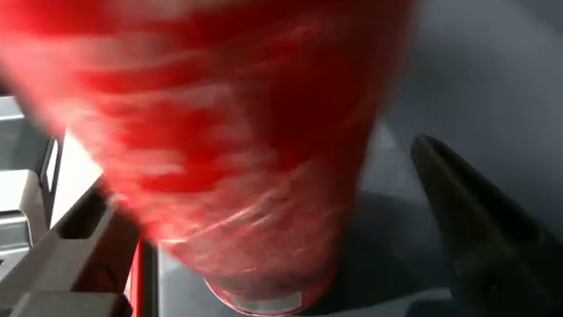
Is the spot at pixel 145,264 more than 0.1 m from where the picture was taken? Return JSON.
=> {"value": true}
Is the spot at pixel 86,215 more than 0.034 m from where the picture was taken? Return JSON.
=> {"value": true}
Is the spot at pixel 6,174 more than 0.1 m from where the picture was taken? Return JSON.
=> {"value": true}
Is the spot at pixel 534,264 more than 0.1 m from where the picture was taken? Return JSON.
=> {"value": false}
